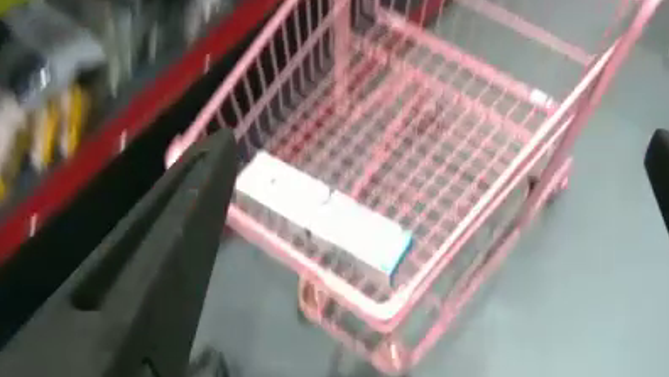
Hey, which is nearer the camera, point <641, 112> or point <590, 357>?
point <590, 357>
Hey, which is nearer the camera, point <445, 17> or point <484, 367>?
point <484, 367>
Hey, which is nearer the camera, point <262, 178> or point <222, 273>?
point <262, 178>
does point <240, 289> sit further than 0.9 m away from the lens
yep
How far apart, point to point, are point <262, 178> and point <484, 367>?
about 0.75 m
